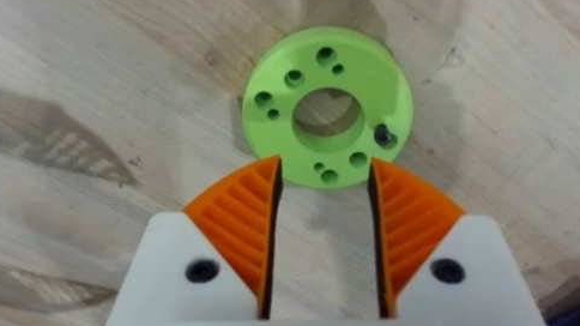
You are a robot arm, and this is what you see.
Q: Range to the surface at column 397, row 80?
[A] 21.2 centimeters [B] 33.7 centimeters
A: A
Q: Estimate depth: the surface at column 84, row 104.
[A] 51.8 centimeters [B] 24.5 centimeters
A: B
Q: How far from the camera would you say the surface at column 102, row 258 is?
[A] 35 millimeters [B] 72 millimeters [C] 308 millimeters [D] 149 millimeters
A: C
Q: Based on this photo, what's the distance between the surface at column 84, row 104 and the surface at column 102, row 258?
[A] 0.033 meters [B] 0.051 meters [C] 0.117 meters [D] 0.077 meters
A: C
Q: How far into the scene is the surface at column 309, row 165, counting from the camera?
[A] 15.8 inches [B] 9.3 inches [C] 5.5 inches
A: B
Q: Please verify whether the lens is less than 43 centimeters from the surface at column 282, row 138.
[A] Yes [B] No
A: A
